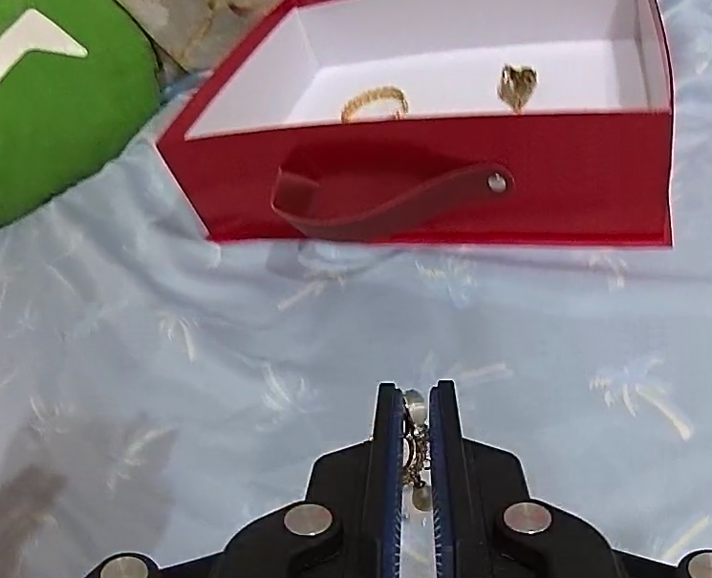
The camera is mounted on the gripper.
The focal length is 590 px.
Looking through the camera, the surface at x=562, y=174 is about 11.7 inches away.
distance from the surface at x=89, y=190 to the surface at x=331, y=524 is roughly 22.7 inches
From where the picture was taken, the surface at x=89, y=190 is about 22.3 inches away.
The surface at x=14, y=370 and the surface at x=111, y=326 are 3.6 inches apart.
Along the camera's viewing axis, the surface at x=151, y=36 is 25.0 inches out.
